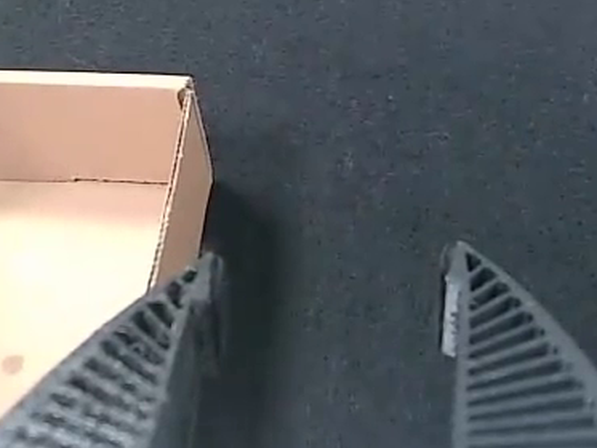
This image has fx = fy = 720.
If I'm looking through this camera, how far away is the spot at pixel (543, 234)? 0.254 m
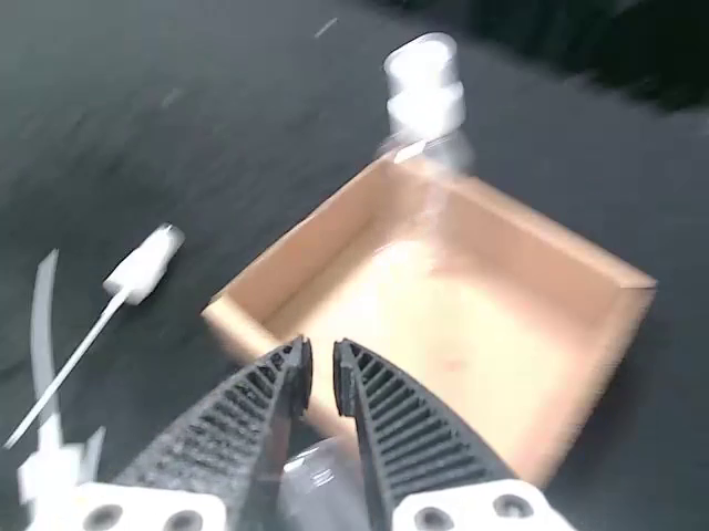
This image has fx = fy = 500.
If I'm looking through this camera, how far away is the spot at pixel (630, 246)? 0.324 m
